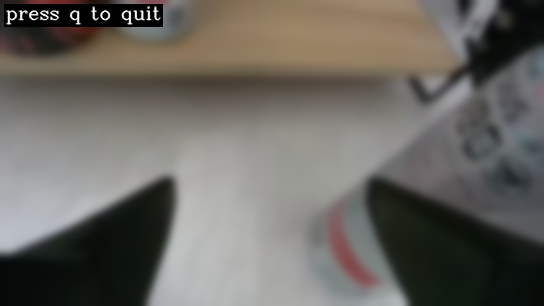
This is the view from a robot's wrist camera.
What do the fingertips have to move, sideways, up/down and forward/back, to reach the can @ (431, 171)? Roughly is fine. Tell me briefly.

Approximately 6 centimeters right, 1 centimeter up and 0 centimeters forward.

